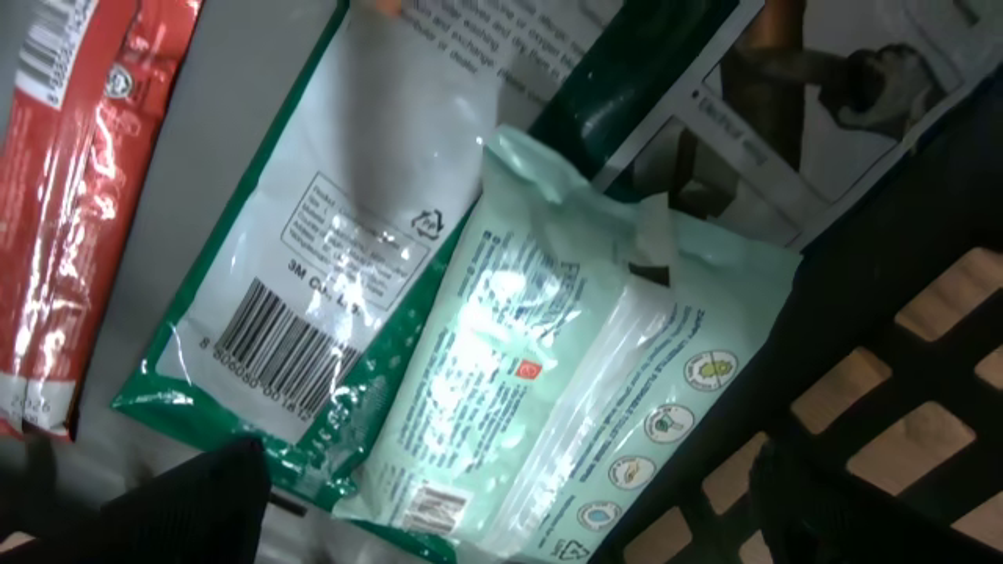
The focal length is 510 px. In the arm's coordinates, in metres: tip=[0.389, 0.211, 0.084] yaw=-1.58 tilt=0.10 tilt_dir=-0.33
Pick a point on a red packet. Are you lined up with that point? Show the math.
Red packet: at (79, 173)
Going straight down, the gripper lands at: (498, 379)
Offset right in the image ≈ -0.106 m
Offset up in the image ≈ 0.045 m
Image right, in the arm's axes = (cos(yaw), sin(yaw)) = (cos(-1.58), sin(-1.58)) = (-0.009, -1.000)
Image up, in the arm's axes = (-sin(yaw), cos(yaw)) = (1.000, -0.009)
Move = offset right * image right + offset up * image up = -0.106 * (-0.009, -1.000) + 0.045 * (1.000, -0.009) = (0.046, 0.106) m
New position = tip + move = (0.389, 0.211) + (0.046, 0.106) = (0.435, 0.317) m
Distance to move = sqrt(0.046^2 + 0.106^2) = 0.116 m
Lined up (within 0.02 m)? 0.116 >= 0.02, so no
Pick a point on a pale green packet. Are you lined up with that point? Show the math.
Pale green packet: at (580, 345)
Going straight down, the gripper lands at: (498, 379)
Offset right in the image ≈ 0.019 m
Offset up in the image ≈ 0.010 m
Image right, in the arm's axes = (cos(yaw), sin(yaw)) = (cos(-1.58), sin(-1.58)) = (-0.009, -1.000)
Image up, in the arm's axes = (-sin(yaw), cos(yaw)) = (1.000, -0.009)
Move = offset right * image right + offset up * image up = 0.019 * (-0.009, -1.000) + 0.010 * (1.000, -0.009) = (0.010, -0.019) m
New position = tip + move = (0.389, 0.211) + (0.010, -0.019) = (0.399, 0.192) m
Distance to move = sqrt(0.010^2 + (-0.019)^2) = 0.021 m
Lined up (within 0.02 m)? 0.021 >= 0.02, so no
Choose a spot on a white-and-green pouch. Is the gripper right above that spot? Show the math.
White-and-green pouch: at (314, 235)
Going straight down, the gripper lands at: (498, 379)
Offset right in the image ≈ -0.048 m
Offset up in the image ≈ 0.030 m
Image right, in the arm's axes = (cos(yaw), sin(yaw)) = (cos(-1.58), sin(-1.58)) = (-0.009, -1.000)
Image up, in the arm's axes = (-sin(yaw), cos(yaw)) = (1.000, -0.009)
Move = offset right * image right + offset up * image up = -0.048 * (-0.009, -1.000) + 0.030 * (1.000, -0.009) = (0.030, 0.048) m
New position = tip + move = (0.389, 0.211) + (0.030, 0.048) = (0.419, 0.259) m
Distance to move = sqrt(0.030^2 + 0.048^2) = 0.057 m
Lined up (within 0.02 m)? 0.057 >= 0.02, so no
